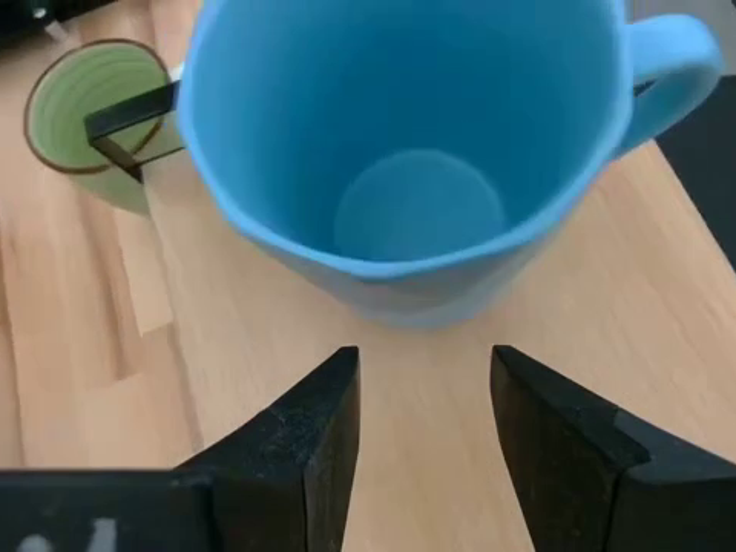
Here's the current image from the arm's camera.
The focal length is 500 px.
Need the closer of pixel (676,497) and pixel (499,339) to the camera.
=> pixel (676,497)
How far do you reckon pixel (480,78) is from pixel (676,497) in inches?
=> 5.1 in
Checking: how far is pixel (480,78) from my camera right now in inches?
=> 5.8 in
